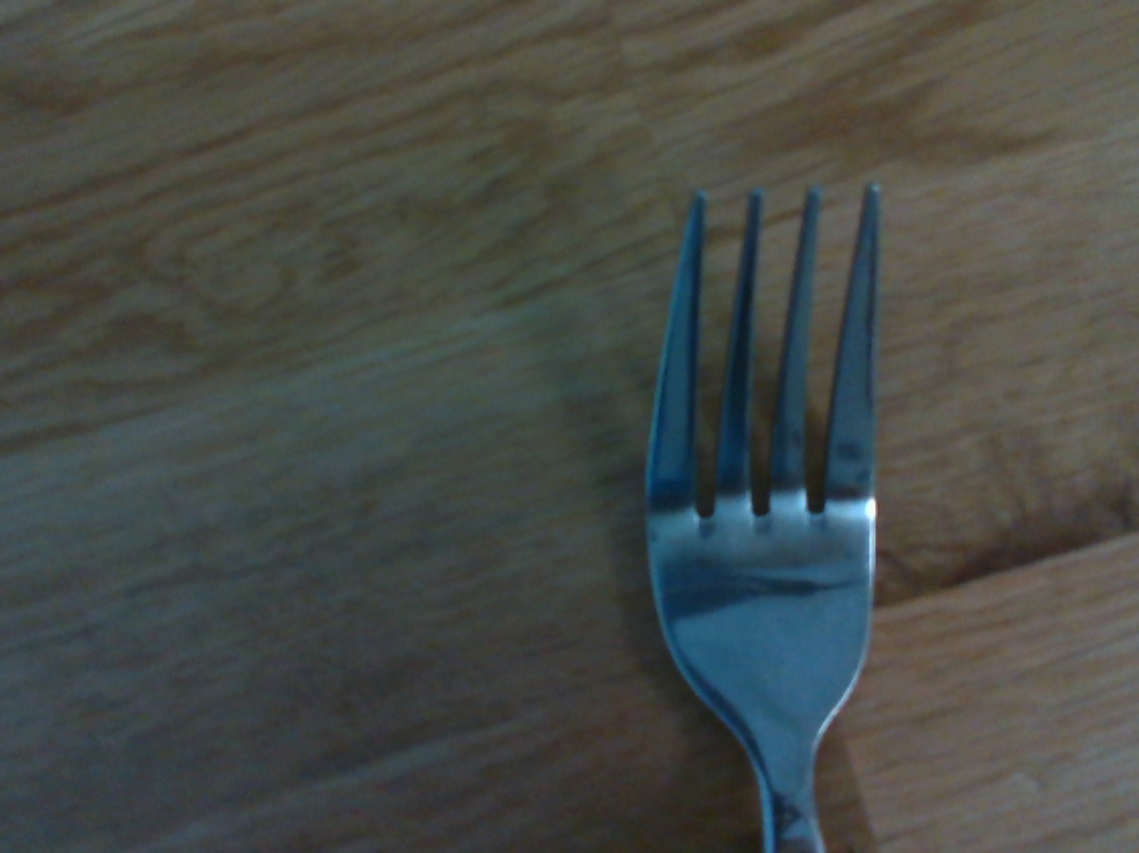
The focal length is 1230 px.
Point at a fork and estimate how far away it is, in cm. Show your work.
Position in the image: (763, 590)
Edges: (646, 516), (873, 519)
Span in pixels = sqrt((873 - 646)^2 + (519 - 516)^2) = 227 px
Physical span: about 2.6 cm
Distance = focal length * physical span / span in pixels = 1230 * 2.6 / 227 = 14.1 cm
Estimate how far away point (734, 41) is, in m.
0.157
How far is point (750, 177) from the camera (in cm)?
15.4
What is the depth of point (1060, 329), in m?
0.151
